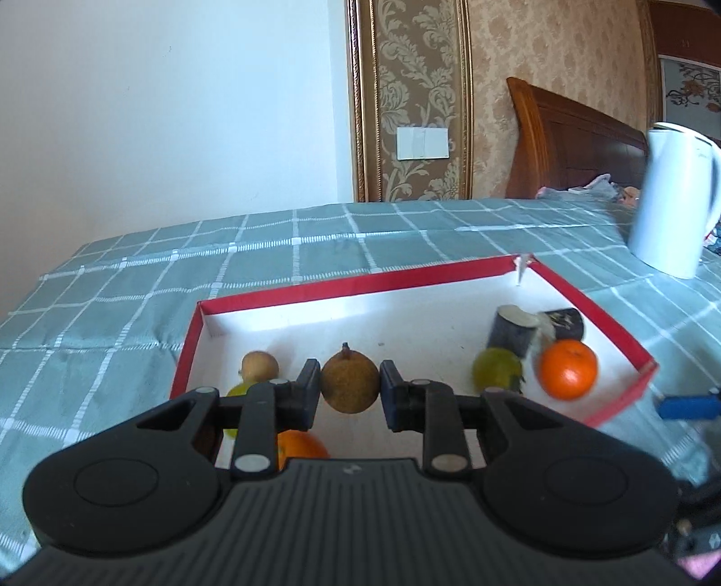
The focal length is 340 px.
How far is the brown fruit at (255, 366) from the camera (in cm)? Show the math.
Physical size: about 2.5 cm
Endpoints: (240, 366), (278, 366)
Size in pixels = 278 - 240 = 38 px
Depth = focal length * physical size / size in pixels = 340 * 2.5 / 38 = 22.4 cm
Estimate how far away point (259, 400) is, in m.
0.089
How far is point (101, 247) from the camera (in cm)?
52.0
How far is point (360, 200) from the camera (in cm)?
83.7
